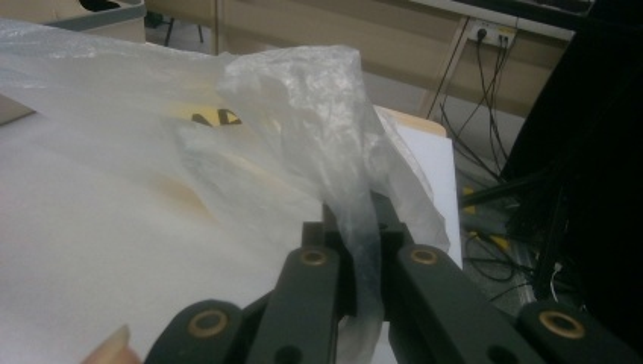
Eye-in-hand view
For the log: distance between the surface at (156,179) and the surface at (514,167)? A rough figure will do. Answer: 1383 mm
Looking at this photo, would you say the surface at (96,164) is nearer to the camera than the surface at (428,267)? Answer: No
Relative to the camera, is the surface at (156,179) farther off than the surface at (570,84)? Answer: No
Give me the depth of the surface at (566,234). A rough figure will do. Answer: 1215 mm
Compute the norm of the vector from the surface at (570,84) to the surface at (478,14). A rough figure will do. Answer: 518 mm
In this picture, how far from the camera is the surface at (514,167)? A rough figure will do. Answer: 1326 mm
